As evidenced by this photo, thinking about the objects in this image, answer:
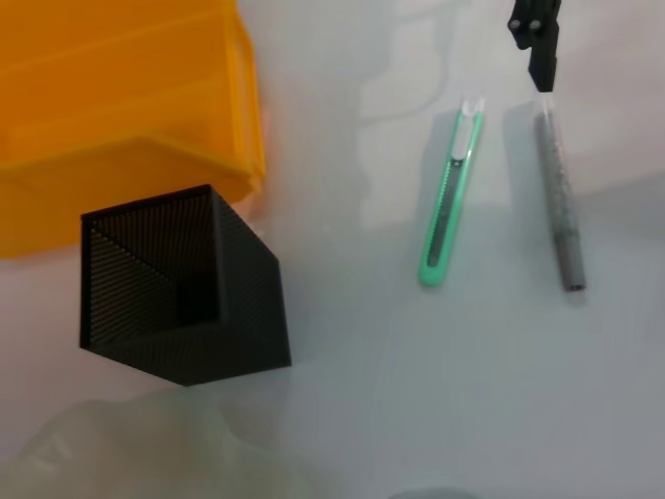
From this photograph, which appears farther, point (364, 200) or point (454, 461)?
point (364, 200)

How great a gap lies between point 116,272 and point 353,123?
0.616 feet

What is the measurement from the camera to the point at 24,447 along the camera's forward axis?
1.237 feet

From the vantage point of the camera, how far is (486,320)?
362 millimetres

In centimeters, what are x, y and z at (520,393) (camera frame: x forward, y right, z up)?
(34.4, 10.5, -7.6)

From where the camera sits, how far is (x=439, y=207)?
0.38 m

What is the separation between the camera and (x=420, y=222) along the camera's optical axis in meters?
0.39

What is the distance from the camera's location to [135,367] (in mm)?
330

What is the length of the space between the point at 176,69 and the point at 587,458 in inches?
14.04

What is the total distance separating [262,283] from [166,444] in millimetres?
105

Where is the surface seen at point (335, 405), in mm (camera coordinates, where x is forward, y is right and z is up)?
(365, 6, -89)

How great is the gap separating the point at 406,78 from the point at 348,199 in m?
0.10

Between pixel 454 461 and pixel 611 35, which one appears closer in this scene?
pixel 454 461

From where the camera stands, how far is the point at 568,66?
408mm

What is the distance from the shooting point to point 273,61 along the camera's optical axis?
465mm

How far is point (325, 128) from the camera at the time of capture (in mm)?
434

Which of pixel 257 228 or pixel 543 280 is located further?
pixel 257 228

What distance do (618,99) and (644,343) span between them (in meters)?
0.15

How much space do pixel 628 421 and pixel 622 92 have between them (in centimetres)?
19.8

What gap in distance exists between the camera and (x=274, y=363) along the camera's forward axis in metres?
0.37

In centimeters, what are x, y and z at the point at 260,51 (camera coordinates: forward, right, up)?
(47.2, -4.8, 14.9)
